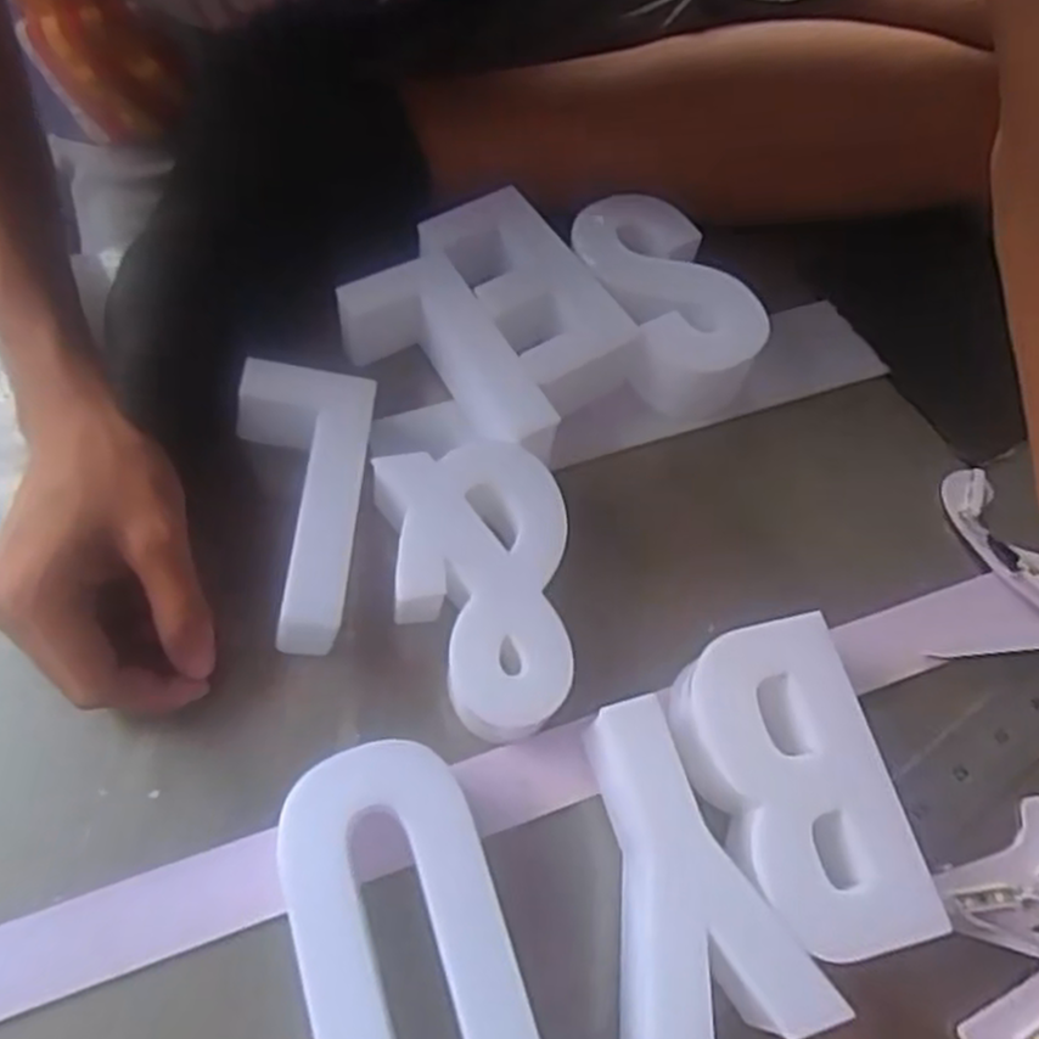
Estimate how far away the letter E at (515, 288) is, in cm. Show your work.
Edge pixels: (459, 207), (615, 389)
Actual size ≈ 11.8 cm
Size in the image = √((615 - 459)² + (389 - 207)²) = 240 px
Focal length ≈ 900 px
Depth = focal length × actual size / size in the image = 900 × 11.8 / 240 = 44.2 cm
